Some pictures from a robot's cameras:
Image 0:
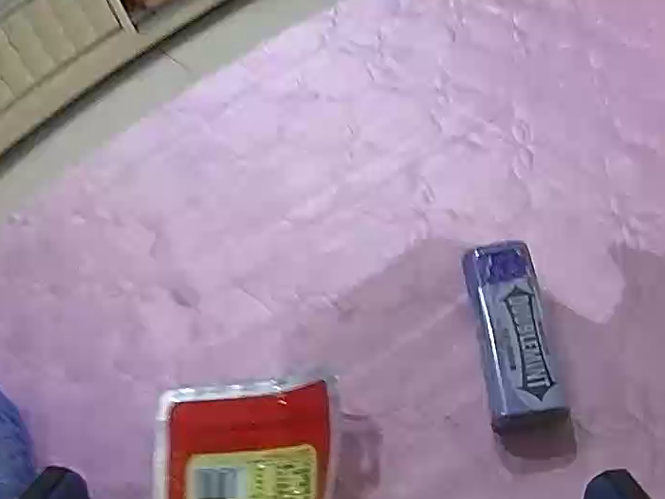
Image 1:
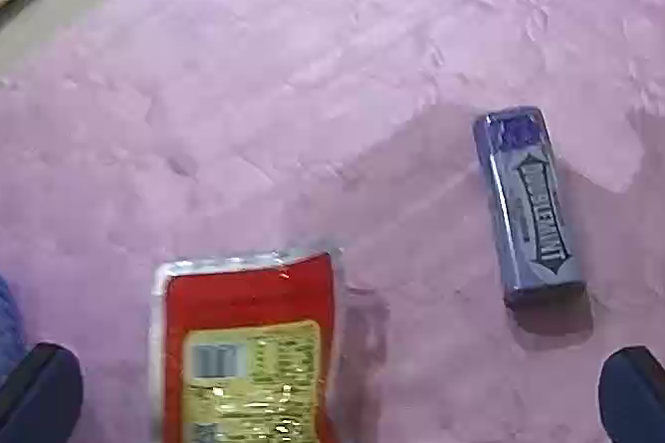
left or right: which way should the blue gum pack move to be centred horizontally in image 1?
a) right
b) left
b) left
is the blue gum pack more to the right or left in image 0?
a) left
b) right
b) right
